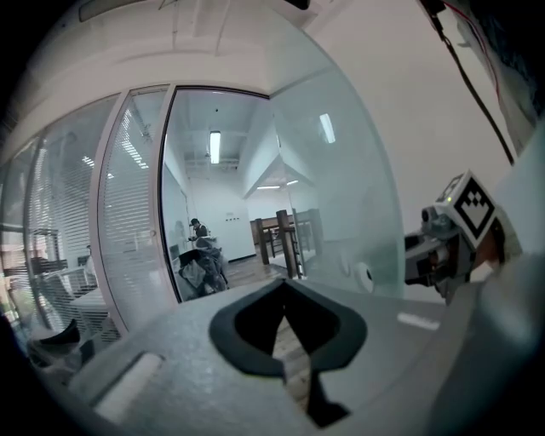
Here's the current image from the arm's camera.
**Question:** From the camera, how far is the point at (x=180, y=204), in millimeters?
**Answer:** 2567 mm.

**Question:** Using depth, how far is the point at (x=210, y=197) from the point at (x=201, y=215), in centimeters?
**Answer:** 66.7 cm.

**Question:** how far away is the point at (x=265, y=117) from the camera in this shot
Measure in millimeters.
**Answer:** 1994 mm.

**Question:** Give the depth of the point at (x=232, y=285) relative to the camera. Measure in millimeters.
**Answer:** 2229 mm.

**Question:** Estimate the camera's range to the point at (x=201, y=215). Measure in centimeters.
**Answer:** 380.0 cm.

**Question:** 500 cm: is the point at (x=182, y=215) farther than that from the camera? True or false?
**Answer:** False.

